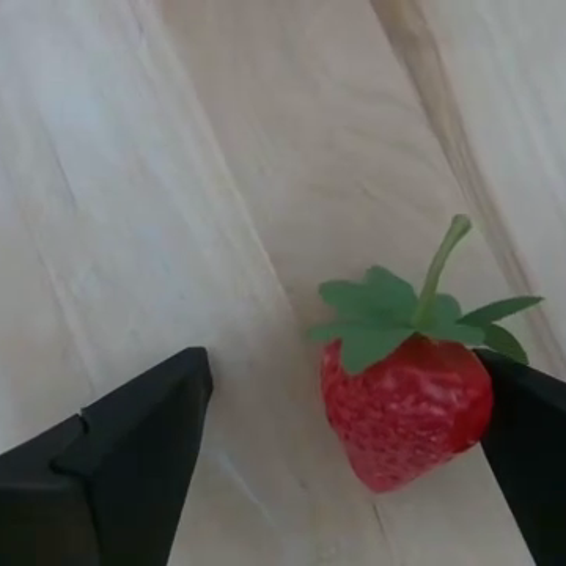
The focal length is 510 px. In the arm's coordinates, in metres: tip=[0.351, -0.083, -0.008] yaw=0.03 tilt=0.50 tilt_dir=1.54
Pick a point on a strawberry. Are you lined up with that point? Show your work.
Strawberry: at (407, 392)
Going straight down, the gripper lands at: (338, 376)
Gap right in the image ~ 0.009 m
Gap up in the image ~ -0.002 m
Image right, in the arm's axes = (cos(yaw), sin(yaw)) = (cos(0.03), sin(0.03)) = (1.000, 0.030)
Image up, in the arm's axes = (-sin(yaw), cos(yaw)) = (-0.030, 1.000)
Move = gap right * image right + gap up * image up = 0.009 * (1.000, 0.030) + (-0.002) * (-0.030, 1.000) = (0.009, -0.002) m
Target = tip + move = (0.351, -0.083) + (0.009, -0.002) = (0.360, -0.085) m
Length of the move = sqrt(0.009**2 + (-0.002)**2) = 0.009 m
Lined up (within 0.02 m)? 0.009 < 0.02, so yes
